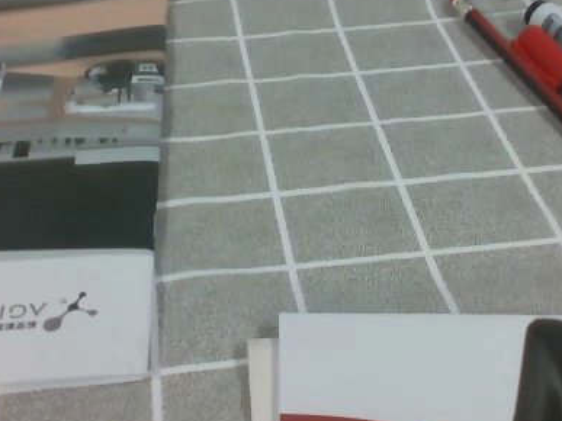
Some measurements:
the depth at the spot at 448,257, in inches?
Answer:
I'd estimate 12.1 in.
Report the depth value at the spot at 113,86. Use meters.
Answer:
It's about 0.380 m away.
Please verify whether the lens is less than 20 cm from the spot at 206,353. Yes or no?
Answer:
No.
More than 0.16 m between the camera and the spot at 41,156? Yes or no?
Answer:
Yes.
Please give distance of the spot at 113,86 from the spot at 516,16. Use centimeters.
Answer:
~19.6 cm
